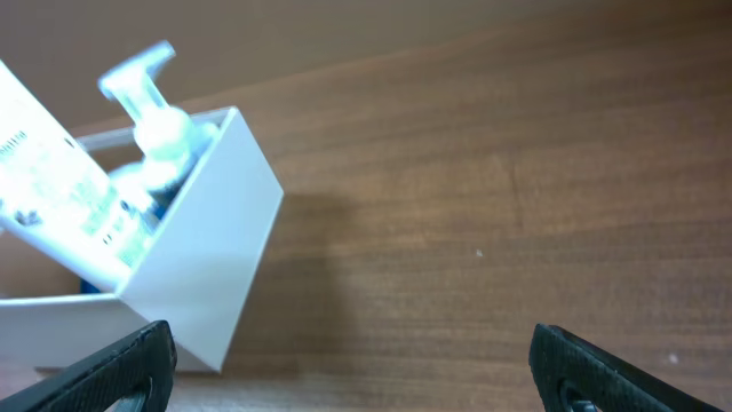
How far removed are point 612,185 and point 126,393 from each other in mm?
326

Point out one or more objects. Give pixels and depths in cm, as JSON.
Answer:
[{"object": "container", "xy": [207, 275], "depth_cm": 25.1}]

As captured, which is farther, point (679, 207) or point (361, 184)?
point (361, 184)

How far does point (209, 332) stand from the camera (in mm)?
250

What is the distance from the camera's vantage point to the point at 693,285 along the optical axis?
0.220m

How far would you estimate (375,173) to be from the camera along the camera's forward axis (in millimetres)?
371

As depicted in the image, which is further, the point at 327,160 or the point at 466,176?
the point at 327,160

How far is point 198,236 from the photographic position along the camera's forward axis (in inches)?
9.67

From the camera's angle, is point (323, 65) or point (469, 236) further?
point (323, 65)

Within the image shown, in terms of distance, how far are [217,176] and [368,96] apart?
0.895 ft

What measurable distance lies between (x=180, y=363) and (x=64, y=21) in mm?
604

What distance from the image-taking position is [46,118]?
0.649ft

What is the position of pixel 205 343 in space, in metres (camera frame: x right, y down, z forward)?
(-0.105, 0.093, 0.246)

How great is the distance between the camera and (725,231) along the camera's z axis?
0.238 metres

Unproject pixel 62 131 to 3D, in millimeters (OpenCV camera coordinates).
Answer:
(-168, -41, 205)

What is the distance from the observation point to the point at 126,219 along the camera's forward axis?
0.763 feet

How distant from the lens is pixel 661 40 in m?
0.407

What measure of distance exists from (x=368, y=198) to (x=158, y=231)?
18.3 centimetres
